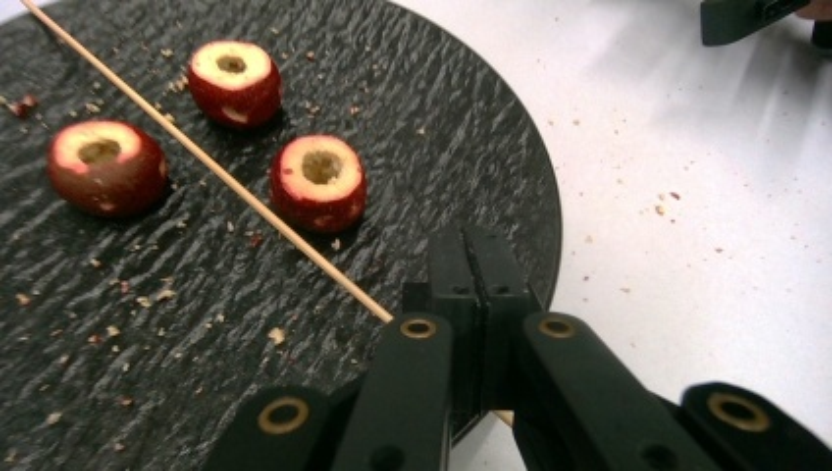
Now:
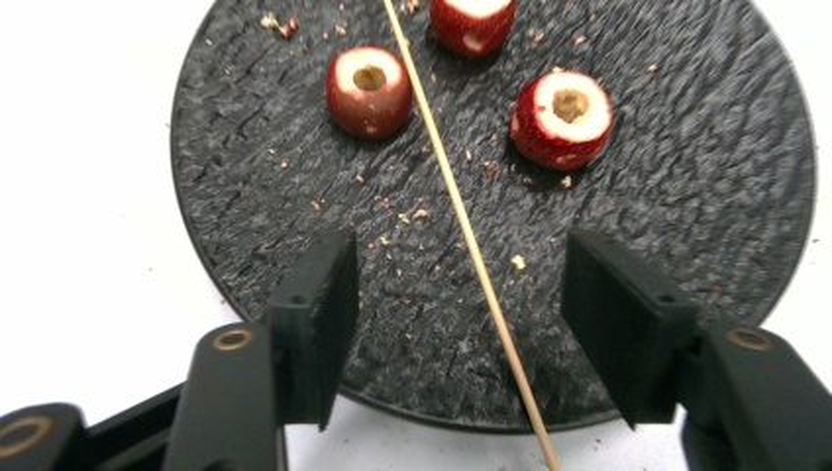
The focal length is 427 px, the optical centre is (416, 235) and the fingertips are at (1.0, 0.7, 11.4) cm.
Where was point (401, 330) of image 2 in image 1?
[111, 441]
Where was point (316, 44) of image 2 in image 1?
[59, 121]
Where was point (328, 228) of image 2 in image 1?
[39, 324]
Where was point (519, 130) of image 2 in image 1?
[273, 195]
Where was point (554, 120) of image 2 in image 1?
[302, 182]
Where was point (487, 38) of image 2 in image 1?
[248, 109]
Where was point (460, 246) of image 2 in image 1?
[210, 327]
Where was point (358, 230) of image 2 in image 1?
[81, 322]
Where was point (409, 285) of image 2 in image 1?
[136, 381]
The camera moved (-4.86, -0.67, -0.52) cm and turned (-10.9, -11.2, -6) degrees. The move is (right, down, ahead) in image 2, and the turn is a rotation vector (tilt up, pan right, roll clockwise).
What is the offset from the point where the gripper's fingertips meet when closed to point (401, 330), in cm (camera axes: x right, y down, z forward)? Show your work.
Match in image 1: (111, 441)
Lens distortion: small
Without the rotation = (111, 441) rotated by (10.9, 11.2, 6) degrees = (224, 309)
Parallax in x = 224 - 401 = -177 px
Pixels from centre = 224 - 416 = -192 px
Depth = (focal length · move right - pixels from centre · move ahead) / parallax = (427 · (-4.86) - (-192) · (-0.52)) / (-177) = (-2075.22 - 99.84) / (-177) = -2175.06 / (-177) = 12.3 cm
Right of the camera = (x - centre x) · depth / focal length = (401 - 416) · 12.3 / 427 = -0.4 cm
Down from the camera = (y - centre y) · depth / focal length = (330 - 235) · 12.3 / 427 = 2.7 cm
From the fingertips = (right, down, depth) - fingertips = (-0.4, 2.7, 12.3) - (1.0, 0.7, 11.4) = (-1.4, 2.0, 0.9) cm
Would the fingertips close on that exact spot? no
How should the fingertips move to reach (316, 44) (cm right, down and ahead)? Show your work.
Match in image 1: (59, 121)
Lens distortion: small
Without the rotation = (59, 121) rotated by (10.9, 11.2, 6) degrees = (179, 18)
Parallax in x = 179 - 316 = -137 px
Pixels from centre = 179 - 416 = -237 px
Depth = (focal length · move right - pixels from centre · move ahead) / parallax = (427 · (-4.86) - (-237) · (-0.52)) / (-137) = (-2075.22 - 123.24) / (-137) = -2198.46 / (-137) = 16.0 cm
Right of the camera = (x - centre x) · depth / focal length = (316 - 416) · 16.0 / 427 = -3.7 cm
Down from the camera = (y - centre y) · depth / focal length = (44 - 235) · 16.0 / 427 = -7.2 cm
From the fingertips = (right, down, depth) - fingertips = (-3.7, -7.2, 16.0) - (1.0, 0.7, 11.4) = (-4.7, -7.9, 4.6) cm
Would the fingertips close on that exact spot? no
